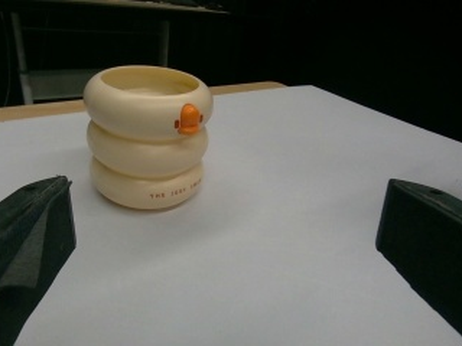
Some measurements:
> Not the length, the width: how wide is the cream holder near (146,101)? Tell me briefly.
The real-world width of the cream holder near (146,101) is close to 9.5cm.
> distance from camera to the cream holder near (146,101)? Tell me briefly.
The camera sees the cream holder near (146,101) at a depth of 21.6cm.
